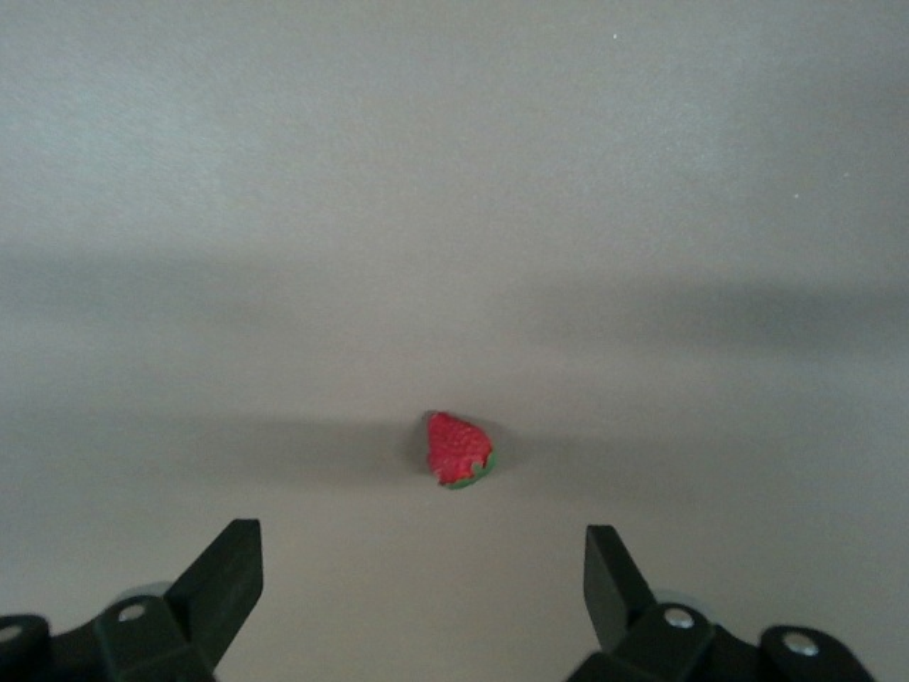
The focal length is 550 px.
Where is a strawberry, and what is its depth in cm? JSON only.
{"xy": [462, 458], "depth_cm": 25.1}
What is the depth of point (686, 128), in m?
0.24
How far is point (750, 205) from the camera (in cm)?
24.4
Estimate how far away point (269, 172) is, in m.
0.24
